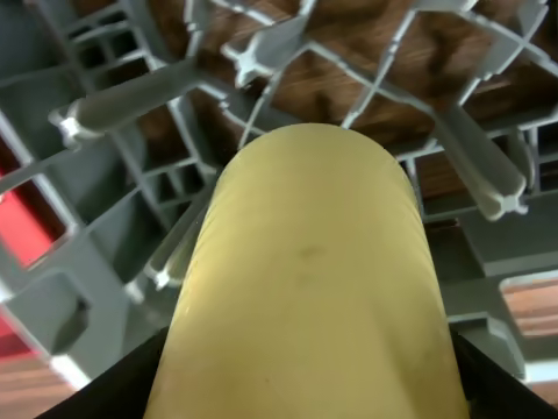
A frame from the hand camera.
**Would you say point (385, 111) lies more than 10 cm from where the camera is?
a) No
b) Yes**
b

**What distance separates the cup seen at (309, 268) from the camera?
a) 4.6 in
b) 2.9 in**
b

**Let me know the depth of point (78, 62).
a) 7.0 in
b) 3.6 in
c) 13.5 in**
a

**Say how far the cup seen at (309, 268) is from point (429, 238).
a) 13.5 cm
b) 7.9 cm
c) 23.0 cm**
a

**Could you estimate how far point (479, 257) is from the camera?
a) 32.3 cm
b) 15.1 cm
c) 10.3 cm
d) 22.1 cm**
b

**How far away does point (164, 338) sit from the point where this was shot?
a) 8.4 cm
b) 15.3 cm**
a

